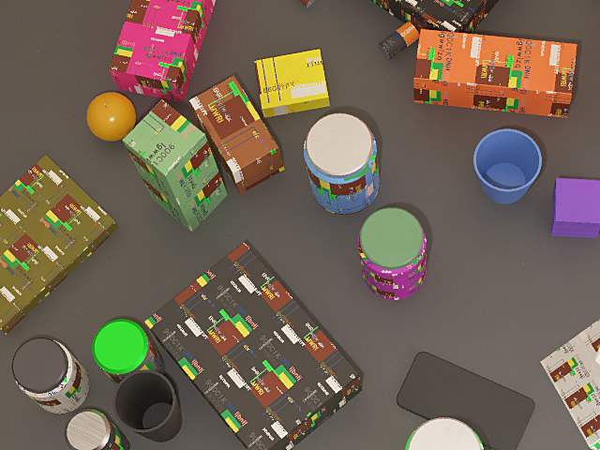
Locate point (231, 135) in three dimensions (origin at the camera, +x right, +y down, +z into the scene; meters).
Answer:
(-0.086, -0.112, 1.795)

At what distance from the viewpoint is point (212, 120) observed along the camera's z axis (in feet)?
5.92

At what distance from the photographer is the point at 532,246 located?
5.876 feet

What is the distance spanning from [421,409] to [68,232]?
500 mm

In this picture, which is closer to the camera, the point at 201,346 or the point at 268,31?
the point at 201,346

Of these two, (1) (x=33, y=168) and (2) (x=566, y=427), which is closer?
(2) (x=566, y=427)

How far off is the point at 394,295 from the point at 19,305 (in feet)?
1.54

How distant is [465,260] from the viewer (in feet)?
5.88

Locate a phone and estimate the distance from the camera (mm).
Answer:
(465, 400), 1724 mm

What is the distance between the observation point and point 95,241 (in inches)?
71.69

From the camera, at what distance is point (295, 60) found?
6.149ft

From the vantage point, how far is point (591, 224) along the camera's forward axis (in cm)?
174.2

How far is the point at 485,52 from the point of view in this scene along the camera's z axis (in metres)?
1.81

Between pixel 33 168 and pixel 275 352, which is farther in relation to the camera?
pixel 33 168

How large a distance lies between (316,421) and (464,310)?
23.3cm

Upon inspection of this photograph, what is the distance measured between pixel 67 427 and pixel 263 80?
53.1cm

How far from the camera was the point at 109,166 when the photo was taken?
6.160 ft

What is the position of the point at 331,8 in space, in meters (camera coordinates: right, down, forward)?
(0.042, -0.291, 1.927)
